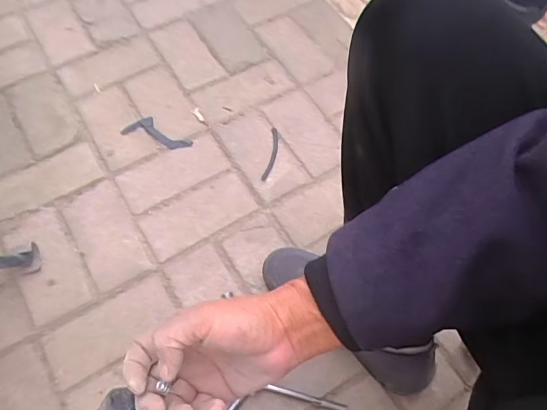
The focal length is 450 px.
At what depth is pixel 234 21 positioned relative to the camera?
100.1cm

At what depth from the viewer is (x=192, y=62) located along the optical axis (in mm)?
937

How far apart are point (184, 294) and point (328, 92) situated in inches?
19.02

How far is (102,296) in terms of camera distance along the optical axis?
2.303 feet

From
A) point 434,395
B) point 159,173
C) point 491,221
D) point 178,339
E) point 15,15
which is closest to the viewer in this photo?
point 491,221

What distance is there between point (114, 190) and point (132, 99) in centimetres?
20.5

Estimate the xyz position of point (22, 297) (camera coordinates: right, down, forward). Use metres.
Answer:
(-0.386, 0.142, 0.704)

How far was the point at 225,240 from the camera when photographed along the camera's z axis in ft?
2.436

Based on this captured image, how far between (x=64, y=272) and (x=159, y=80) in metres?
0.412

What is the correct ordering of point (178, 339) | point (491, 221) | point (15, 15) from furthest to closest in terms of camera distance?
point (15, 15)
point (178, 339)
point (491, 221)

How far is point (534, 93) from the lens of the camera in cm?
34.0

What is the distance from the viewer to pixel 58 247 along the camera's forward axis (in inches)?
29.06

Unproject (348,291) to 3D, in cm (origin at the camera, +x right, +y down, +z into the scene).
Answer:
(5.3, 6.1, 31.6)

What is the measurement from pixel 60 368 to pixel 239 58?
64.8 centimetres

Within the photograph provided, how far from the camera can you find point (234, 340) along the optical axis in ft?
1.046

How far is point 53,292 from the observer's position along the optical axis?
27.78 inches

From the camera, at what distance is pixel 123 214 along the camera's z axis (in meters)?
0.767

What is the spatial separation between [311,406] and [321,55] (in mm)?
684

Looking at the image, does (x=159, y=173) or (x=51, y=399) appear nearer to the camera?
(x=51, y=399)

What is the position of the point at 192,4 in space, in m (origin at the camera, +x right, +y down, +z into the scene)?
(-0.179, -0.443, 1.009)

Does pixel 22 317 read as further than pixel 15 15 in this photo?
No

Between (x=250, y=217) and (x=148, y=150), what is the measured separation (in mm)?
233
